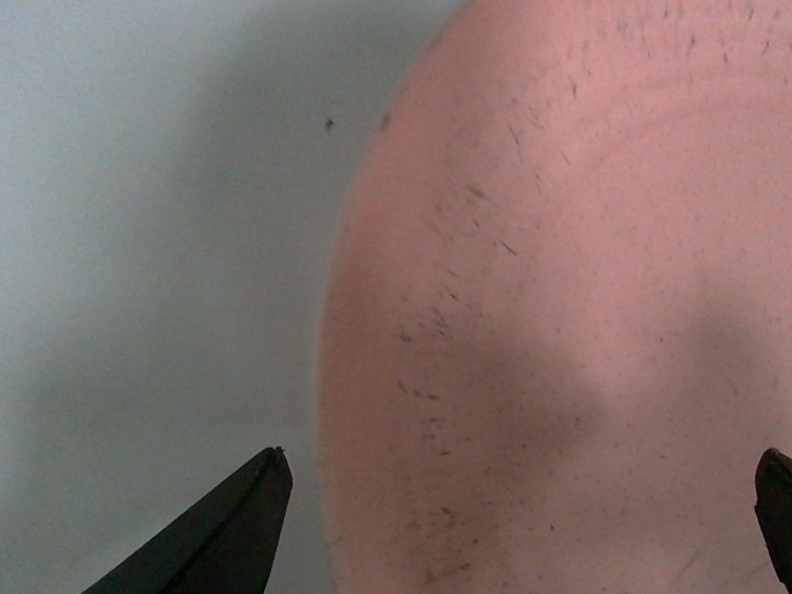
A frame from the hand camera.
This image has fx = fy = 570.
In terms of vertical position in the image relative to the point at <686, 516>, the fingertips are further up.
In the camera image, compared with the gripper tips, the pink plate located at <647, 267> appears higher.
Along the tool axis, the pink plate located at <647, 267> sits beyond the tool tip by 4.4 cm.
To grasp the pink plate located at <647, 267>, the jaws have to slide right.
